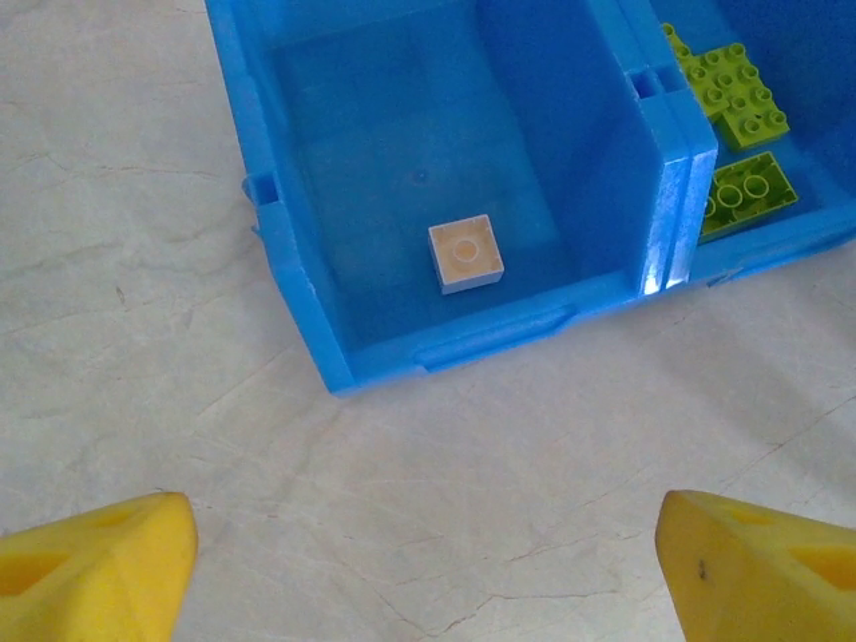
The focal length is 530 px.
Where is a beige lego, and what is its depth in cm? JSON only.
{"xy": [468, 261], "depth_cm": 26.6}
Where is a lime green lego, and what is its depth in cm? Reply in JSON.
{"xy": [751, 187], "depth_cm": 28.7}
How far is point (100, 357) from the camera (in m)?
0.28
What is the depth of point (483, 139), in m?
0.31
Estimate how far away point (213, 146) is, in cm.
30.9
